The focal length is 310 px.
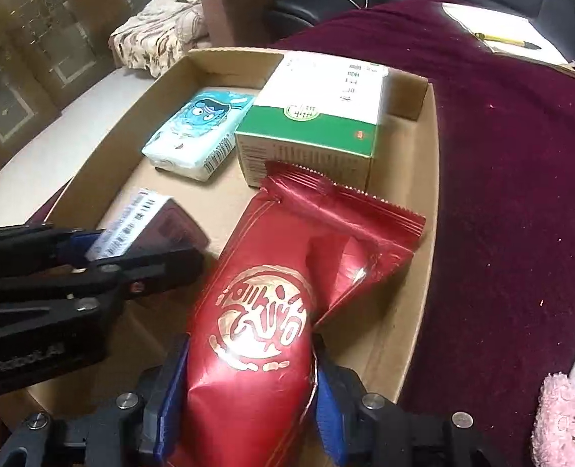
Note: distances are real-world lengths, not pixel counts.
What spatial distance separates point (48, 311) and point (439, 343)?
0.161m

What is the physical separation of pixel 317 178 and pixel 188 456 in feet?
0.414

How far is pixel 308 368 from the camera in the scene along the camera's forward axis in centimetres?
9.6

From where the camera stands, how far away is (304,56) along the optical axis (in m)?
0.190

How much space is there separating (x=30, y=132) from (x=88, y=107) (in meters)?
0.705

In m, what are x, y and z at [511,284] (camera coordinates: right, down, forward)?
(0.130, 0.025, 0.142)

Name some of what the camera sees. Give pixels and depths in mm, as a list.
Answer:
- open cardboard box [430,211]: 133 mm
- red foil packet [261,316]: 102 mm
- green-and-white carton [316,125]: 148 mm
- small white barcode box [134,220]: 126 mm
- blue cartoon tissue pack [196,135]: 190 mm

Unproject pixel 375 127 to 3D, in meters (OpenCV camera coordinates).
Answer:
(0.045, -0.054, 0.146)

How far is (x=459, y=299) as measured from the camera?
14.3cm

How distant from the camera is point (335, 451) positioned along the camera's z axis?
6.5 cm

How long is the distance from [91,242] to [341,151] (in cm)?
12.8

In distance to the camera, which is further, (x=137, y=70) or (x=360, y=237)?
(x=137, y=70)

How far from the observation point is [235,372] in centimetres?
9.1

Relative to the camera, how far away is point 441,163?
0.626 feet

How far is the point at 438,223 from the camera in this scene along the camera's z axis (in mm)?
168

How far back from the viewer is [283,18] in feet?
3.393

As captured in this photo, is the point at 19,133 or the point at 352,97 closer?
the point at 352,97

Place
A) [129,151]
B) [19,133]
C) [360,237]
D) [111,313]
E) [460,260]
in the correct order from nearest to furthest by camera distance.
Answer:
[111,313] < [360,237] < [460,260] < [129,151] < [19,133]
